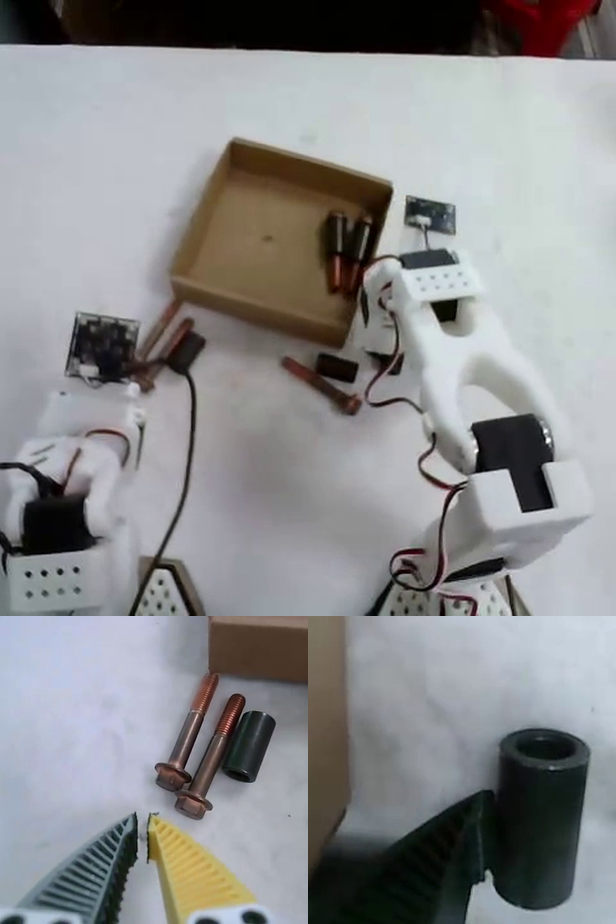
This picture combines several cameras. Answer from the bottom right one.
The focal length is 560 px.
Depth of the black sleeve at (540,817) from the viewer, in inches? The camera is 4 inches from the black sleeve at (540,817).
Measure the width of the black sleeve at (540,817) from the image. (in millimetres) My estimate is 18 millimetres.
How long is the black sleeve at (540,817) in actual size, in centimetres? That's around 4 centimetres.
